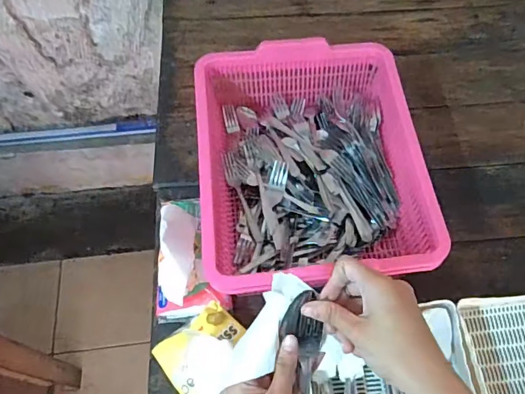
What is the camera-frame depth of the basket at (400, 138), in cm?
69.4
